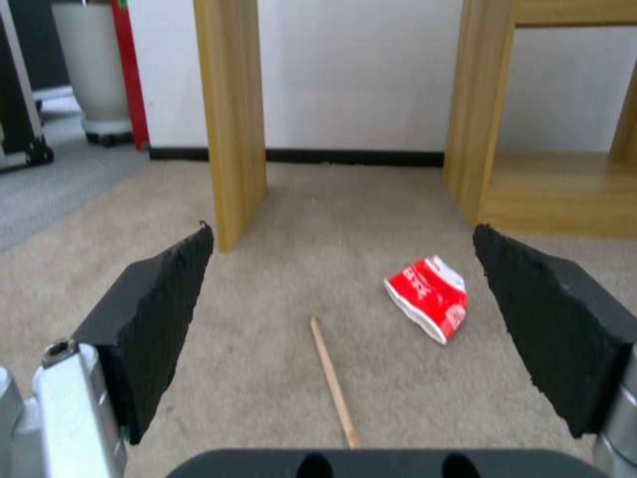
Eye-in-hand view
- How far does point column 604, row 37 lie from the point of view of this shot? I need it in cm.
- 112.9 cm
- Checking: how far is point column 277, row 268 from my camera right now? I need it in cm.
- 75.2 cm
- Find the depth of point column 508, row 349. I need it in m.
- 0.548 m
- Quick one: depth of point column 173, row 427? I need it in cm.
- 44.7 cm
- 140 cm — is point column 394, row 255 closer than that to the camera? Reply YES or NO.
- YES
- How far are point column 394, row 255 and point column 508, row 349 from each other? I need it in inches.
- 11.8 in
